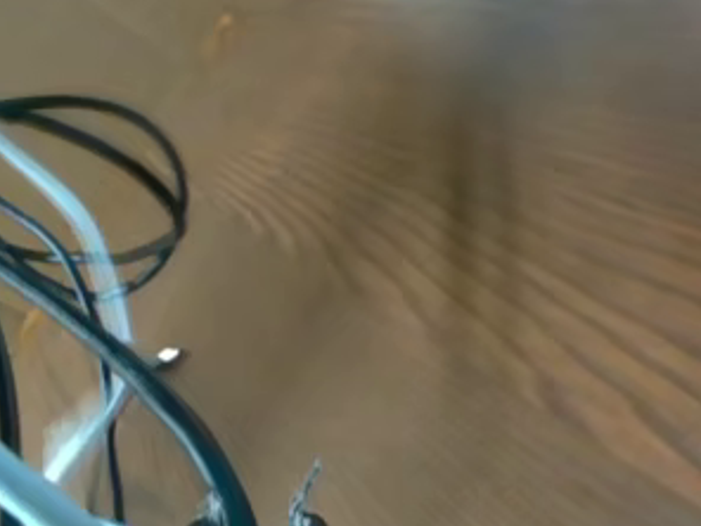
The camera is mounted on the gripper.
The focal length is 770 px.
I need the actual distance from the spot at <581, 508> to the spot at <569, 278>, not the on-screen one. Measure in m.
0.10 metres.
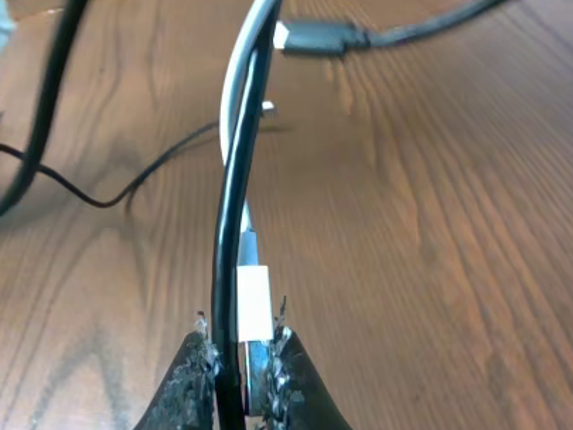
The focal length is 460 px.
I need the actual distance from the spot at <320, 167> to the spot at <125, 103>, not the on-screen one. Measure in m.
0.25 metres.
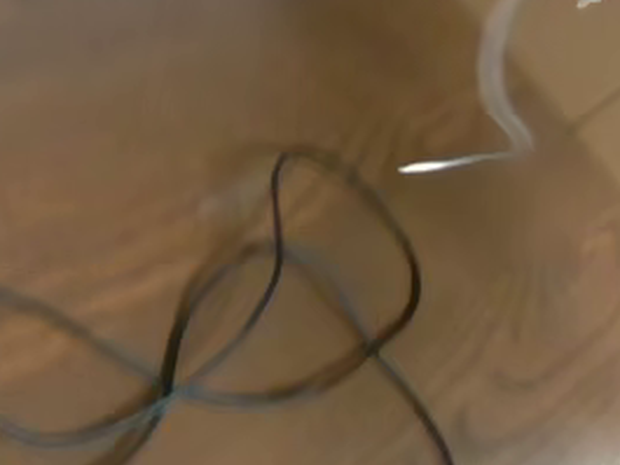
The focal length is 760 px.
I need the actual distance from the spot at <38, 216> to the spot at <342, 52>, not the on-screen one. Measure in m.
0.38 metres.
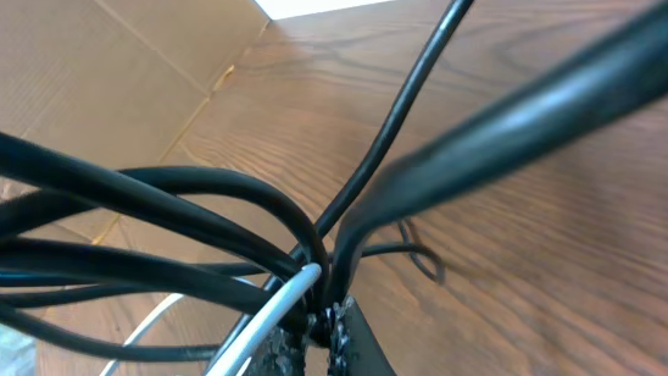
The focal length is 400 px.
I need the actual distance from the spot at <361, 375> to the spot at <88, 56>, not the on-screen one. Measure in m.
0.81 metres.
